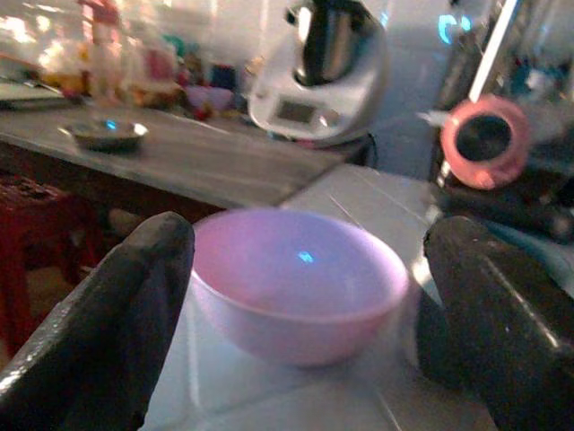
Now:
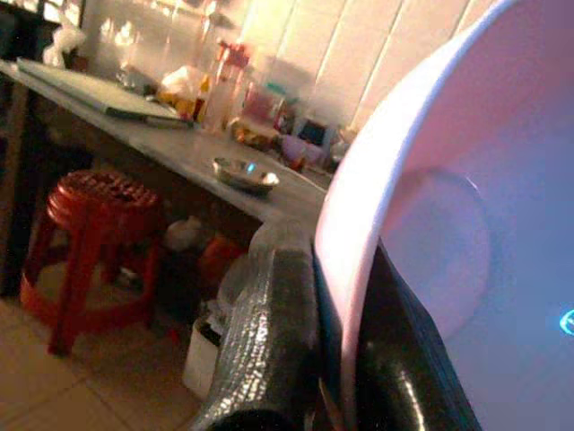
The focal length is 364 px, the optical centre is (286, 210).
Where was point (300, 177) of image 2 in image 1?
[201, 125]
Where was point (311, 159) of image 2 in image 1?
[217, 103]
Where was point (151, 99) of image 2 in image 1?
[33, 85]
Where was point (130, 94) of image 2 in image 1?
[8, 84]
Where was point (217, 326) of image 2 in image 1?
hidden
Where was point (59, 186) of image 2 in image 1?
out of view
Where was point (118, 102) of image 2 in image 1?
out of view
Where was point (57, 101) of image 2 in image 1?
out of view
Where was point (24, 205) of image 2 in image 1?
out of view
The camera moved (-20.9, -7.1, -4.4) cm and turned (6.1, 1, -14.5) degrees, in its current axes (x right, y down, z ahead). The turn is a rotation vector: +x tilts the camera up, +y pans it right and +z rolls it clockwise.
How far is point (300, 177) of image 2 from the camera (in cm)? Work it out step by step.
In image 1: (201, 125)
Lens distortion: small
Corrected for the turn = (201, 125) rotated by (-6.1, -1, 14.5) degrees = (215, 146)
Parallax in x = 215 - 300 = -85 px
Pixels from centre = 215 - 286 = -71 px
Depth = (focal length × move right - pixels from centre × move ahead) / parallax = (364 × (-20.9) - (-71) × (-4.4)) / (-85) = (-7607.6 - 312.4) / (-85) = -7920 / (-85) = 93.2 cm
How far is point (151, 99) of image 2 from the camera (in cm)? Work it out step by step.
In image 1: (33, 85)
Lens distortion: small
Corrected for the turn = (33, 85) rotated by (-6.1, -1, 14.5) degrees = (67, 68)
Parallax in x = 67 - 151 = -84 px
Pixels from centre = 67 - 286 = -219 px
Depth = (focal length × move right - pixels from centre × move ahead) / parallax = (364 × (-20.9) - (-219) × (-4.4)) / (-84) = (-7607.6 - 963.6) / (-84) = -8571.2 / (-84) = 102.0 cm
